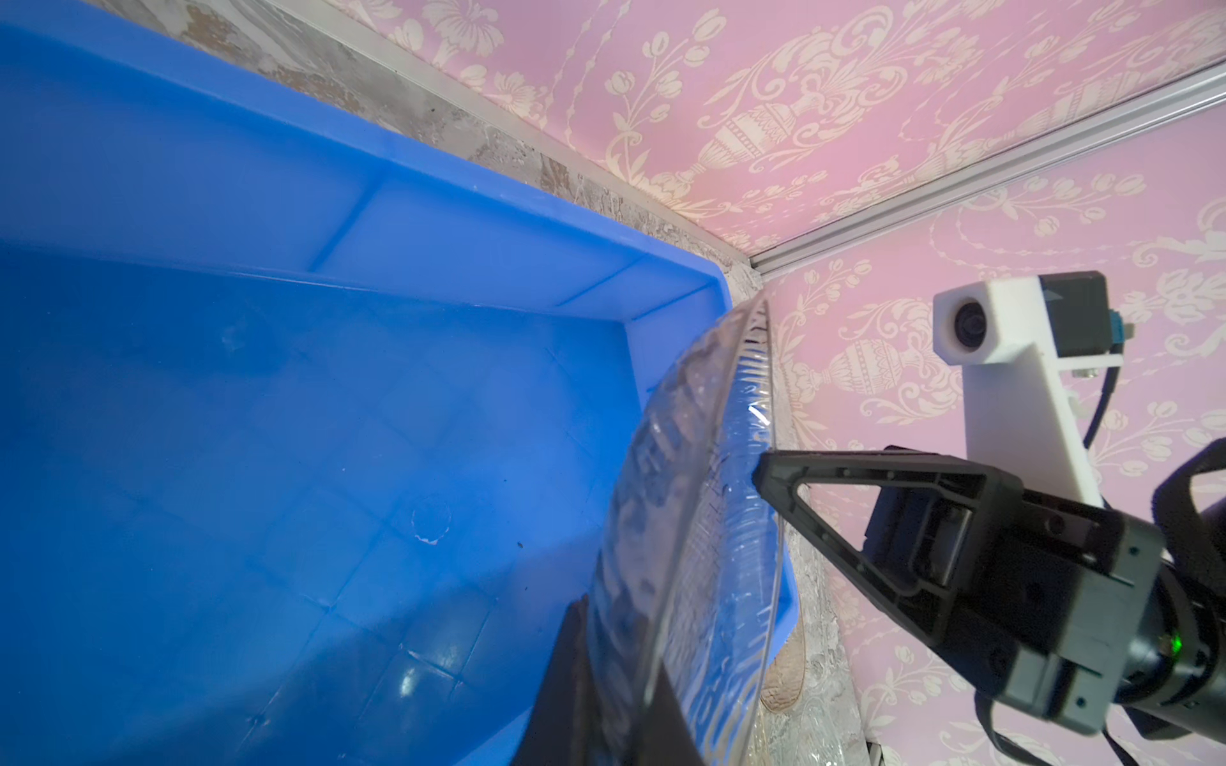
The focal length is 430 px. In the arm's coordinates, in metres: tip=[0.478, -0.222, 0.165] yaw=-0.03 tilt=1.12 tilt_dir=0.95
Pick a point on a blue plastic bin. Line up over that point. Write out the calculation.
Blue plastic bin: pixel (338, 352)
Where the gripper would land: (349, 597)
Error right in the picture ≈ -0.024 m
Error up in the picture ≈ 0.095 m
Picture right, in the arm's axes = (cos(yaw), sin(yaw)) = (cos(-0.03), sin(-0.03)) = (1.000, -0.030)
Picture up, in the arm's axes = (-sin(yaw), cos(yaw)) = (0.030, 1.000)
Move = error right × picture right + error up × picture up = -0.024 × (1.000, -0.030) + 0.095 × (0.030, 1.000) = (-0.021, 0.096) m
Goal = tip + move = (0.478, -0.222) + (-0.021, 0.096) = (0.457, -0.126) m
Length of the move = √((-0.021)² + 0.096²) = 0.098 m
Already lined up (within 0.02 m)? 0.098 ≥ 0.02, so no
